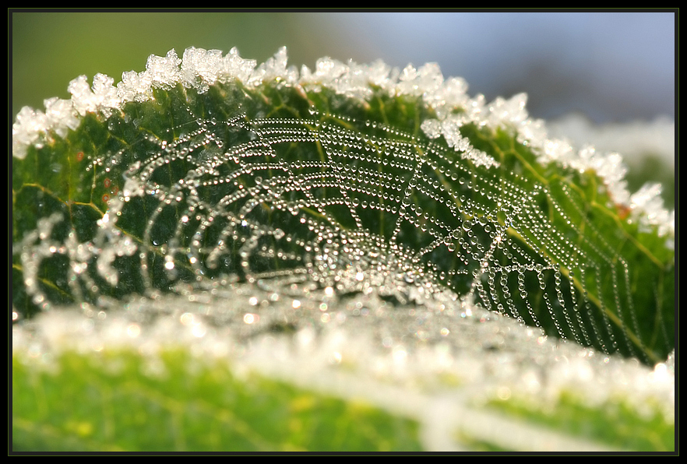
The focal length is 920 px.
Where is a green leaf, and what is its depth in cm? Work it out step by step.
Position in the image: (321, 223)
Endpoints: (12, 213), (662, 232)
Apparent size = √((662 - 12)² + (232 - 213)²) = 650 px
True size ≈ 6.5 cm
Distance from the camera = focal length · true size / apparent size = 920 · 6.5 / 650 = 9.2 cm
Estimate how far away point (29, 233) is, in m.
0.083
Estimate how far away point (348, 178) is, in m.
0.094
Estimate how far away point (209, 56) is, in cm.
8.6
